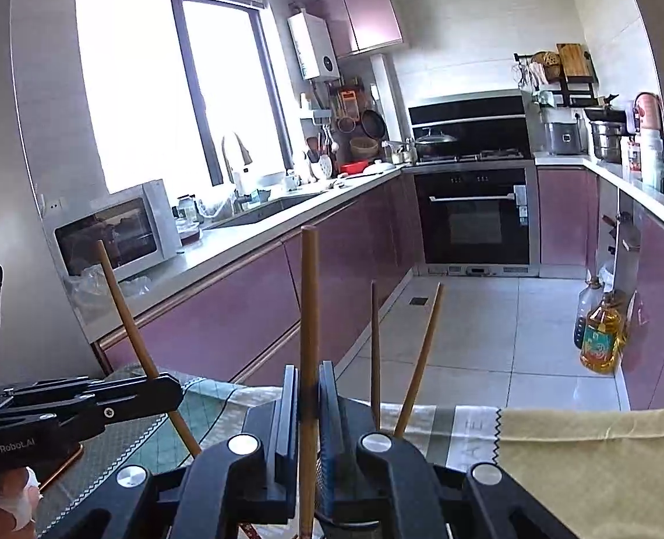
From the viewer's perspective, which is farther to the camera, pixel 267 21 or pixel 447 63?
pixel 447 63

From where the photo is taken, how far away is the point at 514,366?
142.7cm

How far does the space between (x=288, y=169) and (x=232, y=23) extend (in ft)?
3.736

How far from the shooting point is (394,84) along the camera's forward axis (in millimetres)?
2574

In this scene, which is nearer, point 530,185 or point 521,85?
point 530,185

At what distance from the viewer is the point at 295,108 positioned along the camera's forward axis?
7.466ft

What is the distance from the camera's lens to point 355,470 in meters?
0.074

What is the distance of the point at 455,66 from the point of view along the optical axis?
2.321 m

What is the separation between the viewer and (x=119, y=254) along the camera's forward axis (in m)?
0.859

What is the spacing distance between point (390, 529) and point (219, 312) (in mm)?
979

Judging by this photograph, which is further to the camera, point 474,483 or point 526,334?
point 526,334

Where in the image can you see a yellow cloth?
[622, 467]

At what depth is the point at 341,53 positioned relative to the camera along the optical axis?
7.946 ft

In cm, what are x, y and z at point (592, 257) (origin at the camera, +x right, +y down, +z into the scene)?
(162.8, -9.8, 180.2)

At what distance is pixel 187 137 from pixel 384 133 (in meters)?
1.646

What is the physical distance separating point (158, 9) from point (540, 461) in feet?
7.460

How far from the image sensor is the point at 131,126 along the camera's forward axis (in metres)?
1.362

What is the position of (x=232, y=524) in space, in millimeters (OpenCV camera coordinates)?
(-19, 52, 58)
